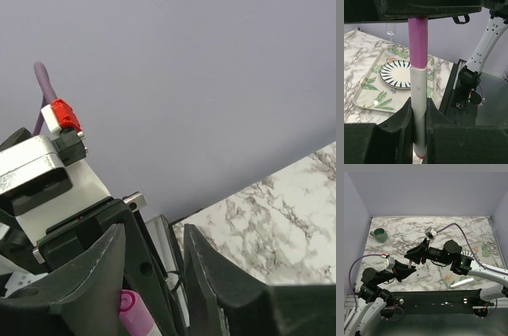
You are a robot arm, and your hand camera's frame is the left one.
Estimate the distance between the camera and the cap near <134, 315>.
[a] 14 cm
[b] 24 cm
Answer: [a] 14 cm
